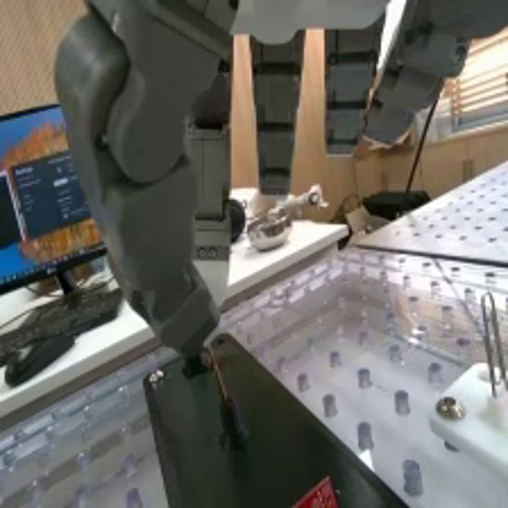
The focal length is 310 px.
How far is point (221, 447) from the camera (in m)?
0.146
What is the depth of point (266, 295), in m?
0.320
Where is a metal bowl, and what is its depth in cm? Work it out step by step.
Position in the image: (268, 232)
Endpoints: (250, 241), (290, 220)
Span in pixels = sqrt((290 - 250)^2 + (241 - 220)^2) = 45 px
Real span: about 10.9 cm
Distance from the camera = focal length * real span / span in pixels = 310 * 10.9 / 45 = 75.1 cm
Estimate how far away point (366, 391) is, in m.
0.163
